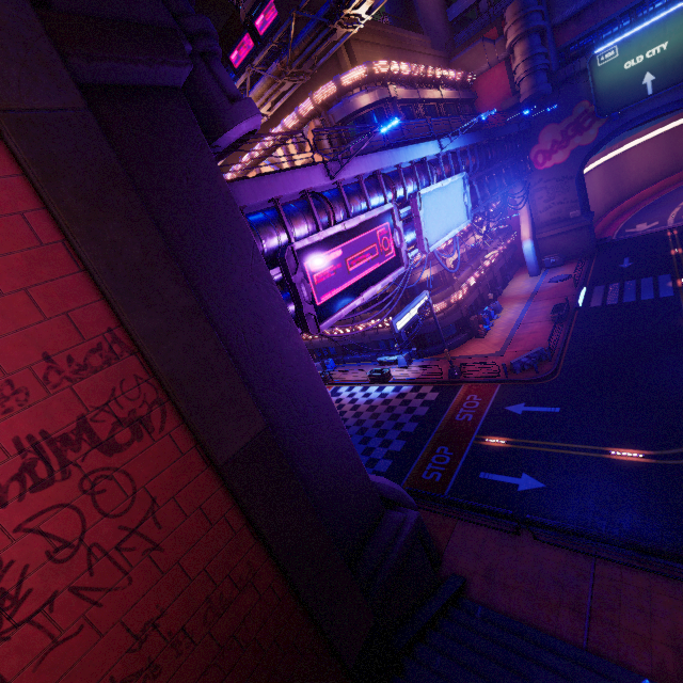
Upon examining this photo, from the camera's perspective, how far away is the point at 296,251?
35.6 ft

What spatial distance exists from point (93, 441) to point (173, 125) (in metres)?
6.74

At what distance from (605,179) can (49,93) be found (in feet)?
201

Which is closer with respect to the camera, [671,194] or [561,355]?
[561,355]

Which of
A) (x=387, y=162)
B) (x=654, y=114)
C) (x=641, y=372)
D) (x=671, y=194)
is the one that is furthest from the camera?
(x=671, y=194)

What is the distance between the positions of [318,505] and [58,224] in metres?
8.44

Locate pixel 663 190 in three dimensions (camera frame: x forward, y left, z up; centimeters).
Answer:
(5062, -4770, 2239)

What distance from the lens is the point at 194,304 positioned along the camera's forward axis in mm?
6328

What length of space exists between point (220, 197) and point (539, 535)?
15.7 metres

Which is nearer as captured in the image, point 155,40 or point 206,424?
point 206,424

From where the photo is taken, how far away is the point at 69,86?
208 inches

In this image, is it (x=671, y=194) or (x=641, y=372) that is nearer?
(x=641, y=372)

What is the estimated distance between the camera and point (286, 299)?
481 inches

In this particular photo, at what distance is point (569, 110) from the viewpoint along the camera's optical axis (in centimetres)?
3406

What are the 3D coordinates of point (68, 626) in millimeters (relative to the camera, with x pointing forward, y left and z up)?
(4891, 3905, -4088)

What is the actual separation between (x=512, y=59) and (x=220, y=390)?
44.1 meters

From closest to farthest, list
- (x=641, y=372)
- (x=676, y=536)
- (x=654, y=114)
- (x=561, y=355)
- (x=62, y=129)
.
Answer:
1. (x=62, y=129)
2. (x=676, y=536)
3. (x=641, y=372)
4. (x=561, y=355)
5. (x=654, y=114)

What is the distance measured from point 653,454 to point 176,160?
66.6ft

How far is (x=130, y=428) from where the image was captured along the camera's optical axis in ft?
18.6

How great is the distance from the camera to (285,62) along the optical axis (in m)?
21.9

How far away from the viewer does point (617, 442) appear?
1574cm

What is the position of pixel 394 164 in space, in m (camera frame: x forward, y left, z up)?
(16.27, -2.52, 8.41)

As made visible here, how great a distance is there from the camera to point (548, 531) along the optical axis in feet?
43.3
